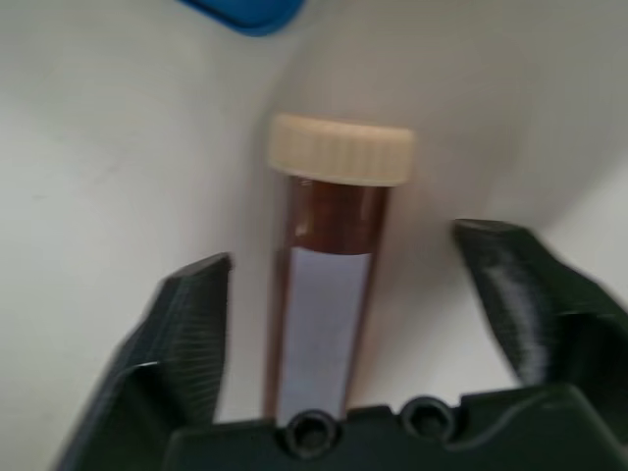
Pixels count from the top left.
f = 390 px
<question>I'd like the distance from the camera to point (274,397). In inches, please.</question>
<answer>4.3 inches</answer>
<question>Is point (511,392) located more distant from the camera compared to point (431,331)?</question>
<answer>No</answer>
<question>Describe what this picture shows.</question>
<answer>A black gripper is open around a brown vial with a cream cap and a blank pale label on a whitish surface, with part of a blue object at the top edge.</answer>
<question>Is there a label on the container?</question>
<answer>Yes</answer>
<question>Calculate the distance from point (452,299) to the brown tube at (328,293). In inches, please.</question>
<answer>1.4 inches</answer>
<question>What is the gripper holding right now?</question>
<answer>Nothing</answer>
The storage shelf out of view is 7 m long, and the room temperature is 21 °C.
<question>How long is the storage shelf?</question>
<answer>7 m</answer>
